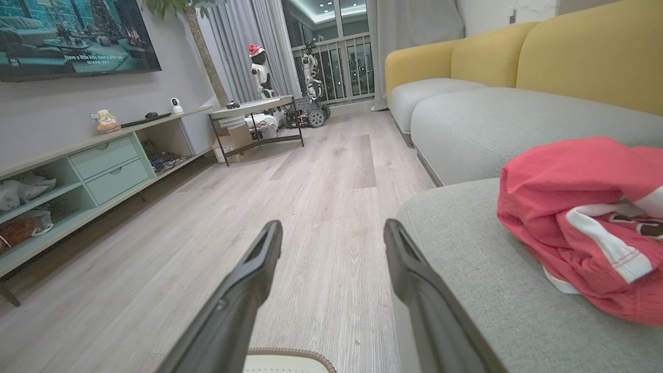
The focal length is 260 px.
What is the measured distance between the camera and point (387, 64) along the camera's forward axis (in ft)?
8.833

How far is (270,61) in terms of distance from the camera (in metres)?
3.452

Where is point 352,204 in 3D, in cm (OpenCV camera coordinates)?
(10.7, 8.4, 123.0)

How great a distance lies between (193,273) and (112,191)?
96.0 centimetres

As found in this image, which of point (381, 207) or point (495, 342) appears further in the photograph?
point (381, 207)

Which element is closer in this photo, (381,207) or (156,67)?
(381,207)

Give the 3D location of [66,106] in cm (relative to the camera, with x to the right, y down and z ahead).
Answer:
(-169.4, -52.3, 160.3)

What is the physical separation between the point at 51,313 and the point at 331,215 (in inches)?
45.11

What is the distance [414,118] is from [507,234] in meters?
1.309

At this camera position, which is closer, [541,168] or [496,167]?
[541,168]

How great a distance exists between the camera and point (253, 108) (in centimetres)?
212.7

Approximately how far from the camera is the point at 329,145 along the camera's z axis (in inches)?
89.14

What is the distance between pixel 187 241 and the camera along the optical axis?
4.059 feet

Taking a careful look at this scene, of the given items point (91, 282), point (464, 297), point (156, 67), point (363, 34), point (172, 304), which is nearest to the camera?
point (464, 297)

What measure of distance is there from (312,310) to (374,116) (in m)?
2.660

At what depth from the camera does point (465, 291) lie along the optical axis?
0.954 ft

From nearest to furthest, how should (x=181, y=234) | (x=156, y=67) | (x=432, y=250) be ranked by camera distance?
(x=432, y=250) → (x=181, y=234) → (x=156, y=67)

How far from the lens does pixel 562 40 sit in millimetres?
1082

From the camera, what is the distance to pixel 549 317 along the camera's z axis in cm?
23.6

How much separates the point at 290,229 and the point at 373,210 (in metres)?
0.379

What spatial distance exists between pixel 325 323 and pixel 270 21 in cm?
370.6

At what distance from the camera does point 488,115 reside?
2.920 ft

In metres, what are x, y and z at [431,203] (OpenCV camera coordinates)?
(0.190, 0.031, 0.485)
